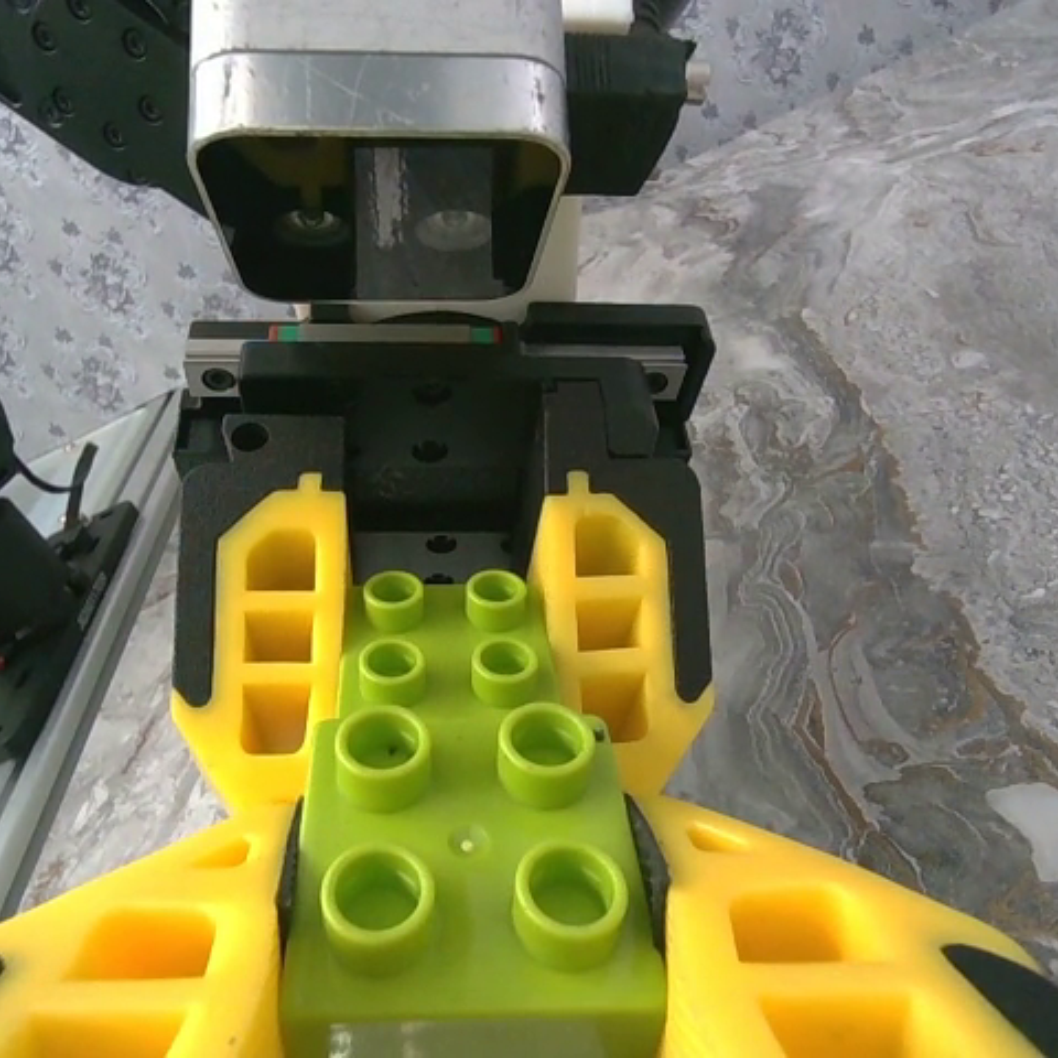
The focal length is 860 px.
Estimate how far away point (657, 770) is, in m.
0.129
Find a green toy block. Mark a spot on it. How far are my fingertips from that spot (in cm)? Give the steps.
Where the fingertips would meet: pixel (466, 855), depth ≈ 9.3 cm
Green toy block: pixel (470, 915), depth ≈ 7.3 cm
Ahead = object depth - fingertip depth = 7.3 - 9.3 = -2.0 cm
Right of the fingertips ≈ 0.0 cm
Down from the fingertips ≈ -0.2 cm
Distance = sqrt(ahead^2 + right^2 + down^2) = sqrt((-2.0)^2 + 0.0^2 + (-0.2)^2) = 2.0 cm
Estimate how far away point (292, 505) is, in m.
0.135
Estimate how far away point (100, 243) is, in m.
0.650
